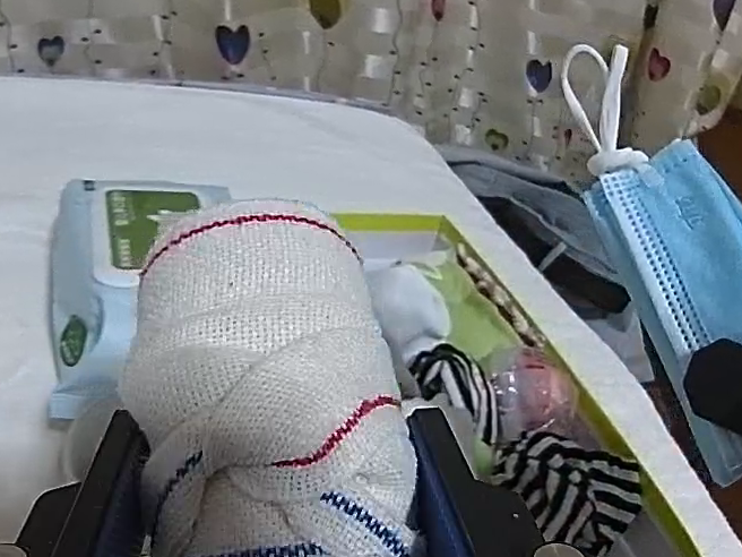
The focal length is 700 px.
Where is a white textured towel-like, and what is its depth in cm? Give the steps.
Pixel: (259, 374)
Endpoints: (150, 460), (401, 412)
Apparent span = sqrt((401 - 150)**2 + (460 - 412)**2) = 256 px
Actual span ~ 3.8 cm
Depth = focal length * actual span / apparent span = 700 * 3.8 / 256 = 10.4 cm
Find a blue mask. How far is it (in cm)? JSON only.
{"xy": [699, 271], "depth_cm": 14.6}
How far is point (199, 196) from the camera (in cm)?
35.7
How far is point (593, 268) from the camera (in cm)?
71.8
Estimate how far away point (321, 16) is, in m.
0.82
